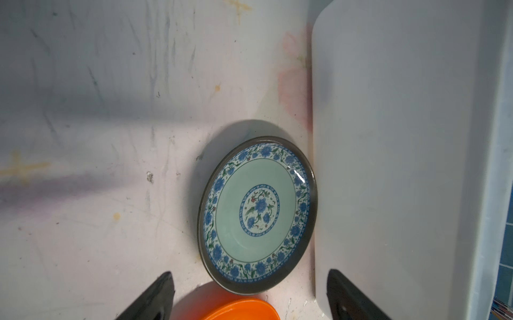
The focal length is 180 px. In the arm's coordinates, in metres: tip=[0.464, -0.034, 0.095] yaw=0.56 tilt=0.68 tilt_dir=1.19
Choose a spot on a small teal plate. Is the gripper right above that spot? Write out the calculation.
Small teal plate: pixel (258, 214)
Where the gripper would land: (203, 234)
Gap right in the image ≈ 0.066 m
Gap up in the image ≈ 0.001 m
Image right, in the arm's axes = (cos(yaw), sin(yaw)) = (cos(0.56), sin(0.56)) = (0.847, 0.531)
Image up, in the arm's axes = (-sin(yaw), cos(yaw)) = (-0.531, 0.847)
Move = gap right · image right + gap up · image up = 0.066 · (0.847, 0.531) + 0.001 · (-0.531, 0.847) = (0.055, 0.036) m
Target = tip + move = (0.464, -0.034) + (0.055, 0.036) = (0.519, 0.002) m
Distance to move = √(0.055² + 0.036²) = 0.066 m
Lined up (within 0.02 m)? 0.066 ≥ 0.02, so no
